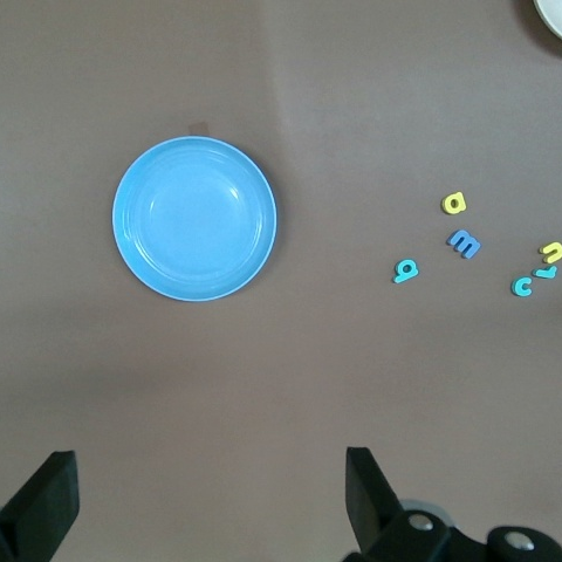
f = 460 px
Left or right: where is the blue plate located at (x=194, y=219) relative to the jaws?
Left
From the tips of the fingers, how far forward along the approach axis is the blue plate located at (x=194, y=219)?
Approximately 41.4 centimetres
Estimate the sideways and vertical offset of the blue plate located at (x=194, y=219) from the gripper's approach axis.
Left: 5.0 centimetres / up: 10.9 centimetres
